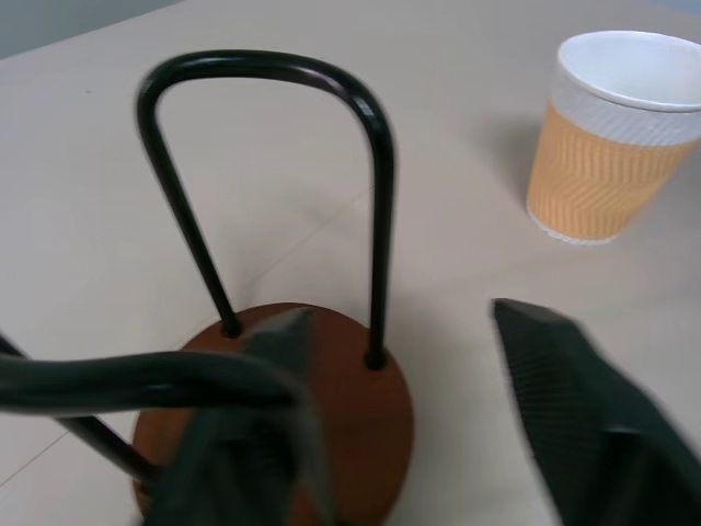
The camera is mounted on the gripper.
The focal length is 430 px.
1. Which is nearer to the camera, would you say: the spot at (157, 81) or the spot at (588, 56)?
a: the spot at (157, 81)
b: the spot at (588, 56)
a
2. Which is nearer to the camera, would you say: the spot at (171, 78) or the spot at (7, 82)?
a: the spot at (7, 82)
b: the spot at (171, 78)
b
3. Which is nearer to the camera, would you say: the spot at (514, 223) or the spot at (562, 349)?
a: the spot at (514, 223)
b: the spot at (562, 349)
b
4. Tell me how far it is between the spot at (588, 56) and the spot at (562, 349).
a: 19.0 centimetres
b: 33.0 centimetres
a
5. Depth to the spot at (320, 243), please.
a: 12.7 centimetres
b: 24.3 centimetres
b
